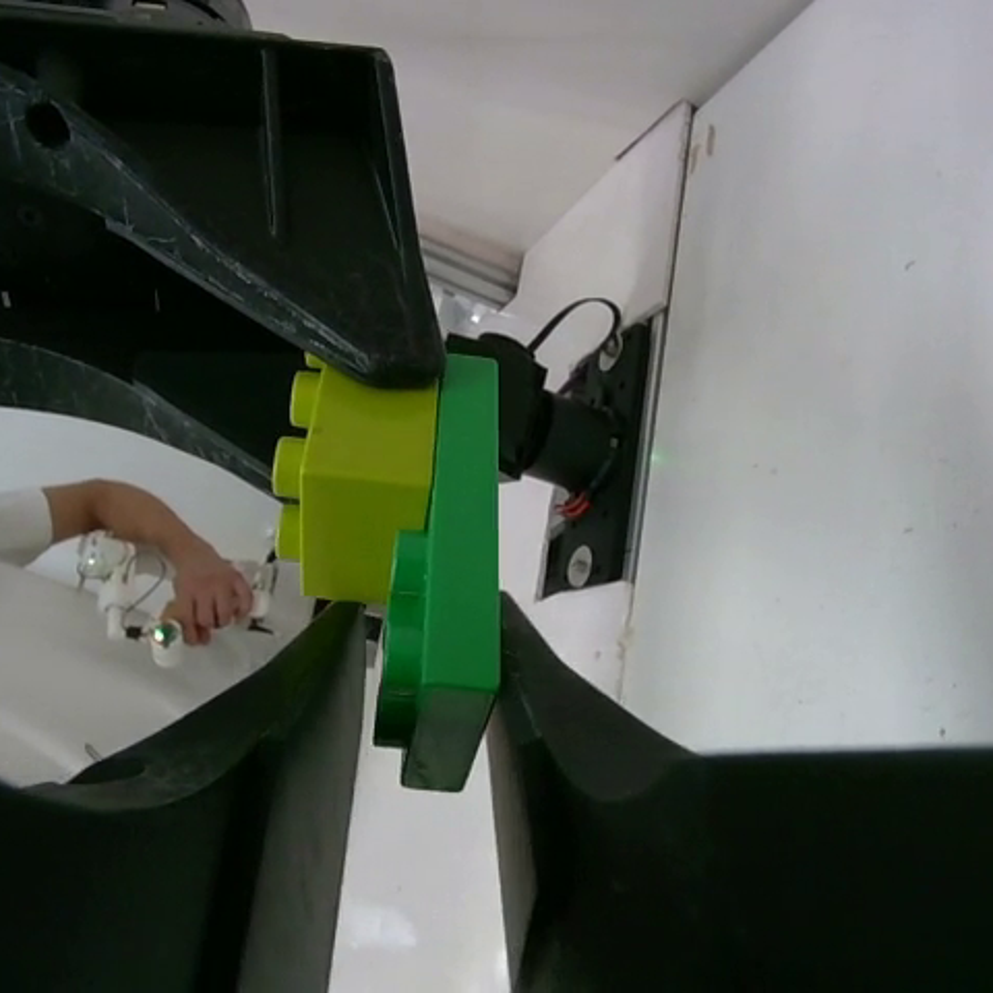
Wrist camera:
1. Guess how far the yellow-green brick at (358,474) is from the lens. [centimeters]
12.3 centimeters
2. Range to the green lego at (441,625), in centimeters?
10.8 centimeters
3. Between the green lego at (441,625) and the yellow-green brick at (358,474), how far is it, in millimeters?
28 millimeters
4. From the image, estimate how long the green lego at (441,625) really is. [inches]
2.8 inches
